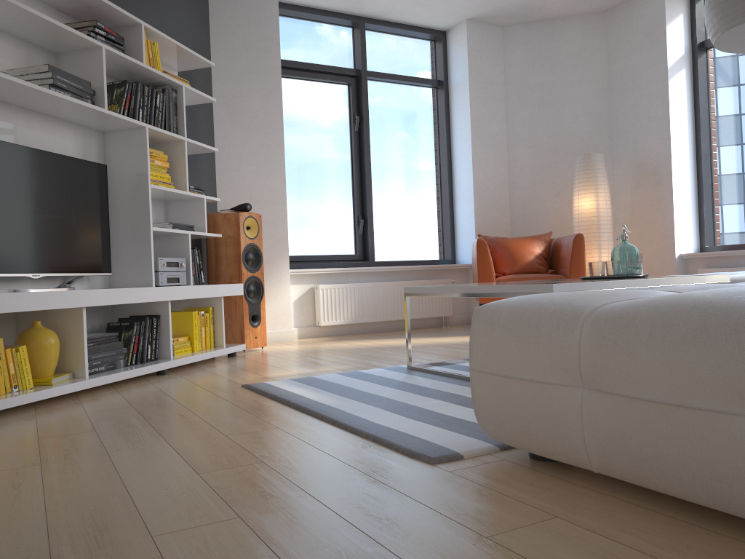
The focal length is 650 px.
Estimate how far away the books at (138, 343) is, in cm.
361.5
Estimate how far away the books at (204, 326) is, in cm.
434.0
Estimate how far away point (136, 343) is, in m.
3.544
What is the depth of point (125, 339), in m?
3.473
